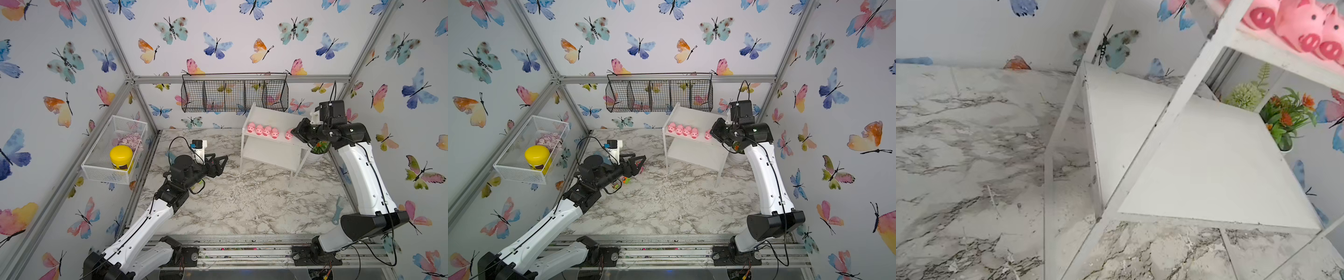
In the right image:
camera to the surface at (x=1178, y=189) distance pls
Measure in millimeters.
Its depth is about 343mm.
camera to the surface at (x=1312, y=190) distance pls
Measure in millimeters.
Its depth is about 752mm.
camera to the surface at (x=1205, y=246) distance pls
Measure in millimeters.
Its depth is about 537mm.
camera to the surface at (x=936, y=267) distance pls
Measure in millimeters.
Its depth is about 377mm.
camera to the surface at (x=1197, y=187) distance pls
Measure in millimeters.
Its depth is about 357mm.
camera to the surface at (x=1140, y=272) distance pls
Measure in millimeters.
Its depth is about 461mm.
